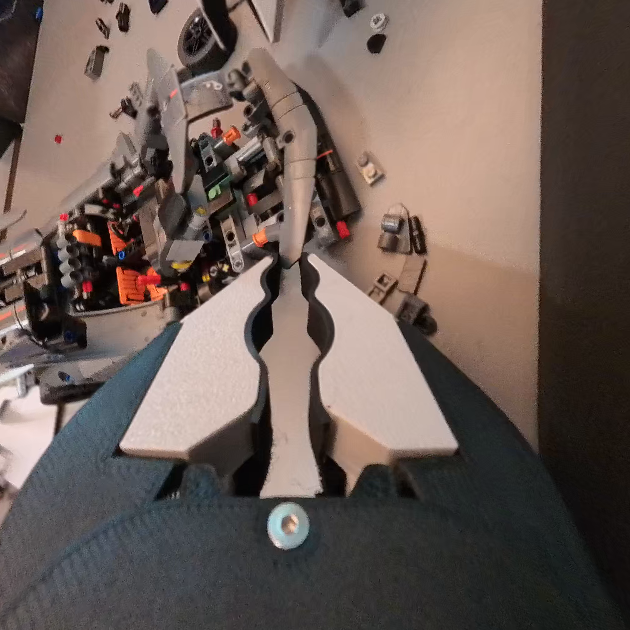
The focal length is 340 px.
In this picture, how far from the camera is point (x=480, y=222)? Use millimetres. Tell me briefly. Point (x=480, y=222) lies at roughly 140 mm from the camera.
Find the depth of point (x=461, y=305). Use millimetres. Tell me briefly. The scene depth at point (x=461, y=305) is 141 mm.
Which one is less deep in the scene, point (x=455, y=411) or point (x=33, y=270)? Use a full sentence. In this photo, of point (x=455, y=411) and point (x=33, y=270), the one closer to the camera is point (x=455, y=411).
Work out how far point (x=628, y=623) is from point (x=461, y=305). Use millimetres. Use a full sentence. Measured in 3D, the distance from point (x=628, y=623) to point (x=461, y=305) is 98 mm.
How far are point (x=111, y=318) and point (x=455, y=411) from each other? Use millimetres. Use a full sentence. The real-world distance between point (x=111, y=318) and point (x=455, y=411) is approximately 171 mm.
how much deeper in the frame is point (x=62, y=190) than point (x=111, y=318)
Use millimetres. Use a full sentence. Subtracting the depth of point (x=111, y=318) from that of point (x=62, y=190) gives 130 mm.
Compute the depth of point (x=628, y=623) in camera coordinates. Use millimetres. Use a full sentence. The estimated depth of point (x=628, y=623) from the camera is 102 mm.
